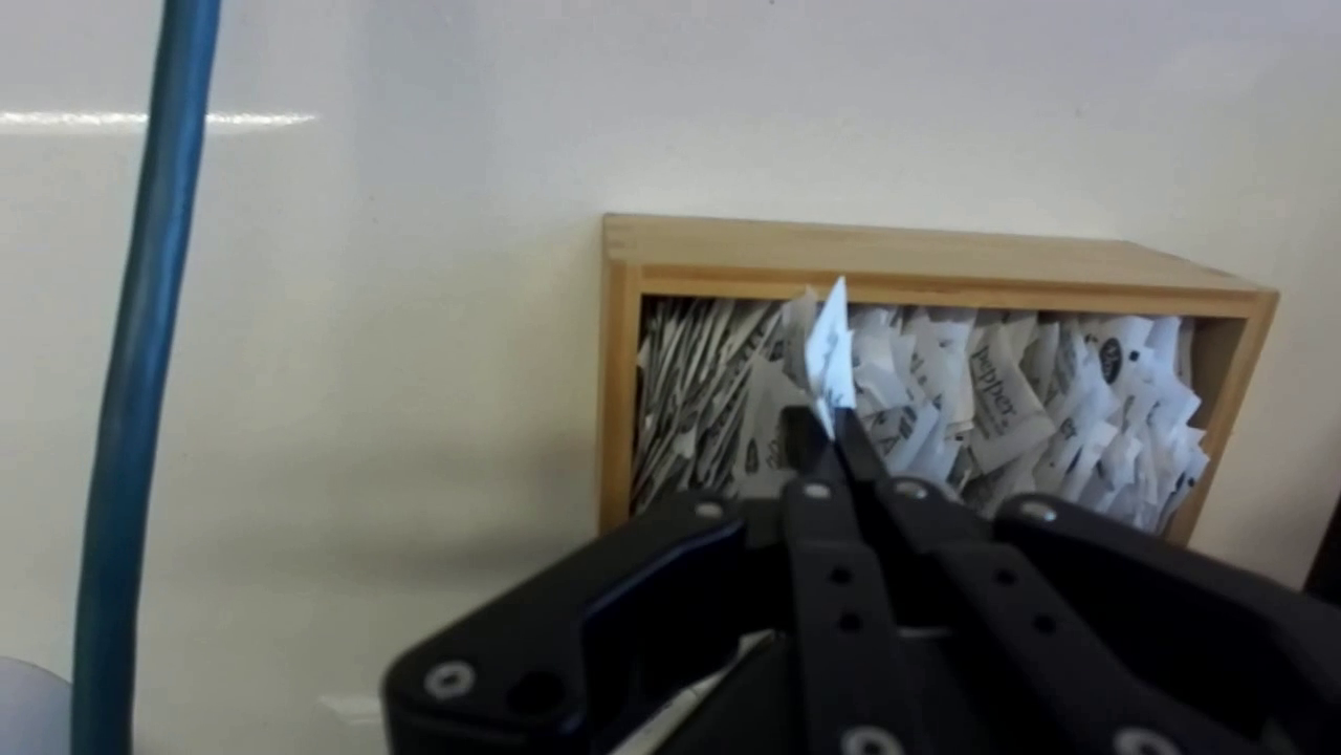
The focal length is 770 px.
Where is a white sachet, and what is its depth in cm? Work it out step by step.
Pixel: (1012, 426)
Endpoints: (969, 356), (1021, 456)
Span in pixels = sqrt((1021 - 969)^2 + (456 - 356)^2) = 113 px
True span ≈ 3.1 cm
Distance = focal length * true span / span in pixels = 770 * 3.1 / 113 = 21.1 cm
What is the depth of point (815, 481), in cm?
13.1
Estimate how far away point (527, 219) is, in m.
0.233
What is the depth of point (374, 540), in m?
0.268
